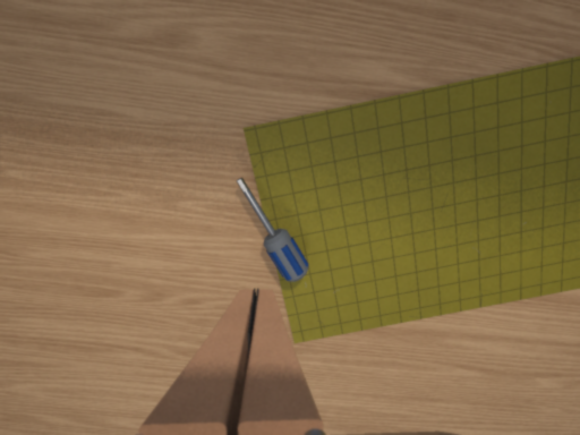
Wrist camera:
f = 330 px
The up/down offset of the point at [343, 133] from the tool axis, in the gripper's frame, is 2.8 inches up.
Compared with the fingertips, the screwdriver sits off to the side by 0.4 inches right.
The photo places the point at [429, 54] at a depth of 9.6 inches.
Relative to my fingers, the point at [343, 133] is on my right.
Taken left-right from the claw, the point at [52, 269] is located 7.2 inches left.
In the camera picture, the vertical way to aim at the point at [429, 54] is up.
